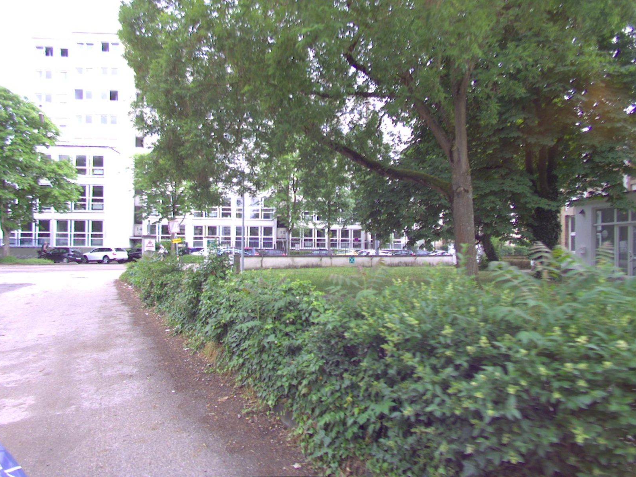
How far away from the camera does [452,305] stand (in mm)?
8052

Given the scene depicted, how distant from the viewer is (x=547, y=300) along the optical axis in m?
9.06

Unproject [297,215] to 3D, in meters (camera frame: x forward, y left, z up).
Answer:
(49.10, 2.57, 2.79)

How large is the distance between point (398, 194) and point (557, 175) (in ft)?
20.1

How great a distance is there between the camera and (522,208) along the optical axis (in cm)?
1339

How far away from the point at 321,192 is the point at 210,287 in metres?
10.5

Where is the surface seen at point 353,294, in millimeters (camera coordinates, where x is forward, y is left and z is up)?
(10065, -895, -1381)

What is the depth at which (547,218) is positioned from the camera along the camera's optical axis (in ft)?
49.9

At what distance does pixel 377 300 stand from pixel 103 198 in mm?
40863

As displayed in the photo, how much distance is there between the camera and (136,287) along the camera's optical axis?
11996mm

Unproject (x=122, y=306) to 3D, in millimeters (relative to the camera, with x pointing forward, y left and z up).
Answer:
(9441, 4785, -1618)

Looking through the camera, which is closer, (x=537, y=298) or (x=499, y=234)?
(x=537, y=298)

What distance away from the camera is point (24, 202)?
103 feet

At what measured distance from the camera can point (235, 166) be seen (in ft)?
48.6

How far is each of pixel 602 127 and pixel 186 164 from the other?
1320 centimetres

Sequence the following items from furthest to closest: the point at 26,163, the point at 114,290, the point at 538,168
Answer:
the point at 26,163 → the point at 538,168 → the point at 114,290

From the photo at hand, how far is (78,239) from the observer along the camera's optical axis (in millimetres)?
40989

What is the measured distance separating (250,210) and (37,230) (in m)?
25.6

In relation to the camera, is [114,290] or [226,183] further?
[226,183]

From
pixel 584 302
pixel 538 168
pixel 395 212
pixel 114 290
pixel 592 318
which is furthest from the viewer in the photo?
pixel 538 168

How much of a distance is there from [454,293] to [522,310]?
1.59 meters

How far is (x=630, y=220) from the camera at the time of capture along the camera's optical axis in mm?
20541
